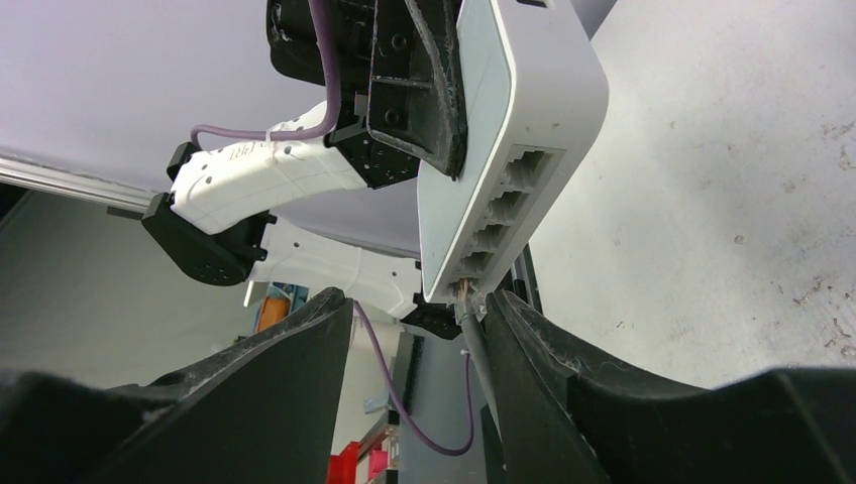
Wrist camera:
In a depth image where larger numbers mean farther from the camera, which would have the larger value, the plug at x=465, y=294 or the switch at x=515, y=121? The plug
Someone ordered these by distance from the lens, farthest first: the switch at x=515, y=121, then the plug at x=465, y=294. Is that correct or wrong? Wrong
